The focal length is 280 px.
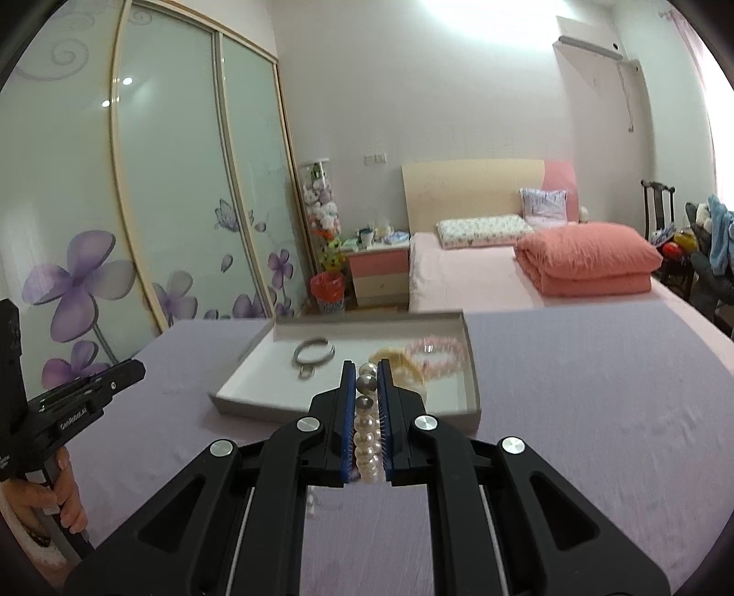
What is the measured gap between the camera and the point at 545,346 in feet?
1.139

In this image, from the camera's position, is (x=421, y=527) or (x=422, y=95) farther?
(x=422, y=95)

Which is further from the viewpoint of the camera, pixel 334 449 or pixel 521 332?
pixel 521 332

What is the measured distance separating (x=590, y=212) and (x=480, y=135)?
122.7 centimetres

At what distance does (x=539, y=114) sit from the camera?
5.411 feet

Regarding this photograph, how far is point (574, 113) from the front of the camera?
1.545m

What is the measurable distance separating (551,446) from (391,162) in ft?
7.348

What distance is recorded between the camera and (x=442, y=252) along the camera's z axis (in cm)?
175.8

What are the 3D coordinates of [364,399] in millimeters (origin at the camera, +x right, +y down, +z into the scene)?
(-1, 45, 120)

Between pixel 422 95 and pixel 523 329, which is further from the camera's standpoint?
pixel 422 95

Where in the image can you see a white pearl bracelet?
[367,436]

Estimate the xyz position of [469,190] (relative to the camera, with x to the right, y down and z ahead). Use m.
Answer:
(0.797, -0.838, 1.991)

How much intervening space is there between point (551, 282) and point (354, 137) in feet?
5.966

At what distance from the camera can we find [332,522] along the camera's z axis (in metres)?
0.185

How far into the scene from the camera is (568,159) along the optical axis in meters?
1.743

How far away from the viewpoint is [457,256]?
163.7cm

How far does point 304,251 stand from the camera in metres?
2.376

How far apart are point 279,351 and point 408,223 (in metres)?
2.000

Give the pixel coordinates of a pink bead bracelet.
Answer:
(436, 358)
